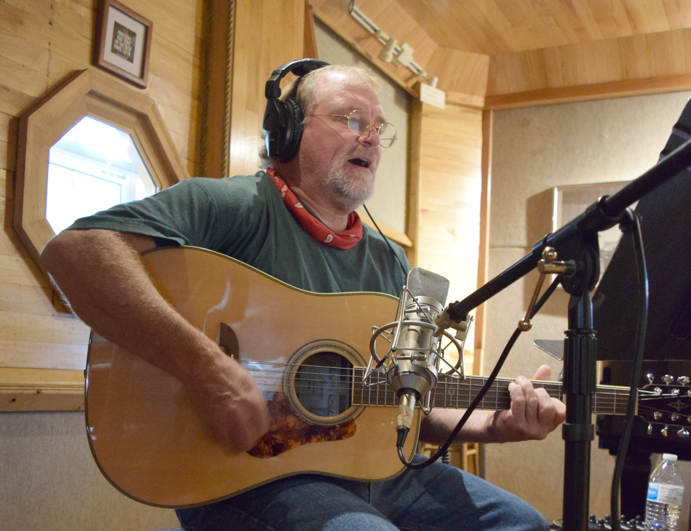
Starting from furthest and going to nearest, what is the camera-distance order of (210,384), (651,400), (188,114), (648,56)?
1. (648,56)
2. (188,114)
3. (651,400)
4. (210,384)

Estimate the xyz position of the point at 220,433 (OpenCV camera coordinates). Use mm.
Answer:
(-255, 342, 1206)

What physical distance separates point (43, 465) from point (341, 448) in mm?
1005

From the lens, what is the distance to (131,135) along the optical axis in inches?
85.5

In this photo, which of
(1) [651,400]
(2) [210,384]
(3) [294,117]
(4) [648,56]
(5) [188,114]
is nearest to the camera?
(2) [210,384]

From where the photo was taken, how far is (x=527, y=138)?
4.13 m

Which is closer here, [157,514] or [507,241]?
[157,514]

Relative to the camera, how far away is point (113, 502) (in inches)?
76.7

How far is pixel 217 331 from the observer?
4.15 ft

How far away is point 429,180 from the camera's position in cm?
391

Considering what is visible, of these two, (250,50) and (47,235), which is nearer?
(47,235)

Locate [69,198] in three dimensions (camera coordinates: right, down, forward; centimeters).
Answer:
(-90, -22, 193)

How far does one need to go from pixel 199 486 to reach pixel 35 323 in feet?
2.94

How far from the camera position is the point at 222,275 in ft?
4.24

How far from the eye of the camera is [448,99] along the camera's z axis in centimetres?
408

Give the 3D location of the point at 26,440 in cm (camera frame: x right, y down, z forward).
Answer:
(-92, 51, 171)

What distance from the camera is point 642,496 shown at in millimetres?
2113

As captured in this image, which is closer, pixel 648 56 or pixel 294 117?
pixel 294 117

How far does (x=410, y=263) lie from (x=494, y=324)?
0.79 metres

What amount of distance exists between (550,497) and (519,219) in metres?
1.81

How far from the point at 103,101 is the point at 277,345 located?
124cm

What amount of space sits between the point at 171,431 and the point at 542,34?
360 cm

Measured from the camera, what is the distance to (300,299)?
138cm
